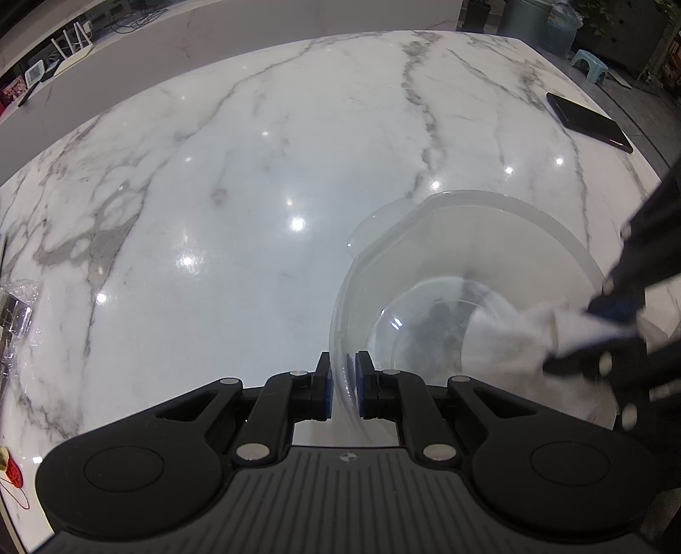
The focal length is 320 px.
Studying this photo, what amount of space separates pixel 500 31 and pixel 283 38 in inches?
49.07

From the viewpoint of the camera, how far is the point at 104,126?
305mm

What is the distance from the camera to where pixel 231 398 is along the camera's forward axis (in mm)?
84

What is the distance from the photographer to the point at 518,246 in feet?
0.594

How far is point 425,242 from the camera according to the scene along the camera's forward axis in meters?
0.189

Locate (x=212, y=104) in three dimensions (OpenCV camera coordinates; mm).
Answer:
(-159, -212, 308)

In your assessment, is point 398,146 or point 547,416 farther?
point 398,146

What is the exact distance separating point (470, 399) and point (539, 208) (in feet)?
0.850

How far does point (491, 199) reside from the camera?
0.171 m

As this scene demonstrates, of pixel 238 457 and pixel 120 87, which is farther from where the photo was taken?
pixel 120 87

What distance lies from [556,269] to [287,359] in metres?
0.185

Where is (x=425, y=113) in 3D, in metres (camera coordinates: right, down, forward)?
(0.087, -0.187, 0.306)

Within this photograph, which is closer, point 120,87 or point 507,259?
point 507,259

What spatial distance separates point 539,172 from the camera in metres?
0.281

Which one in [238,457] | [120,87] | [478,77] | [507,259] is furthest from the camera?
[120,87]

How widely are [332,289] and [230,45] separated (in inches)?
54.10

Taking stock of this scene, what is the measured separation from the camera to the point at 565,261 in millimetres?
166

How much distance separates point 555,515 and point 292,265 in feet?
0.703

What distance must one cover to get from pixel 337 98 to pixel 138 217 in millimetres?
241

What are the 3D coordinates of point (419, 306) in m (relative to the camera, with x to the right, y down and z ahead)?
(0.048, 0.015, 0.206)

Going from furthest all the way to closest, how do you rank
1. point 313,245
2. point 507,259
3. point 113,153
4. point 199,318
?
1. point 113,153
2. point 313,245
3. point 199,318
4. point 507,259

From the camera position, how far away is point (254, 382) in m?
0.194

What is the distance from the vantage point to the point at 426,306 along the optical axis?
8.11 inches
